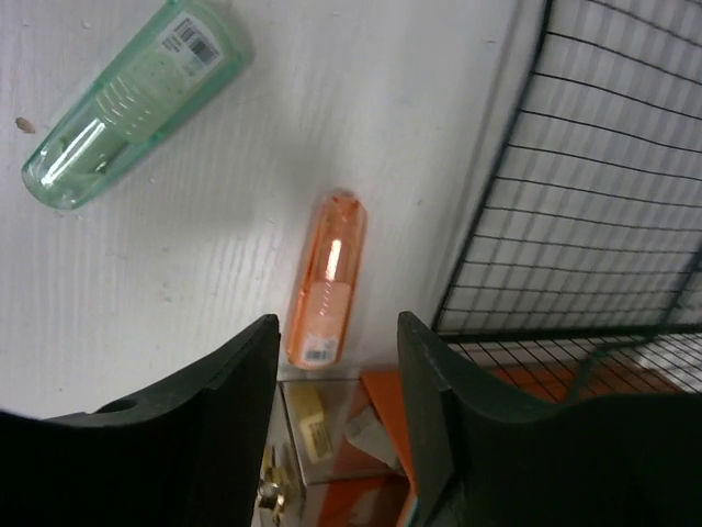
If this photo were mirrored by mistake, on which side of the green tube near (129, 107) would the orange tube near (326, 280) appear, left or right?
Left
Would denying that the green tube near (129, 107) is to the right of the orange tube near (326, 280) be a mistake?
No
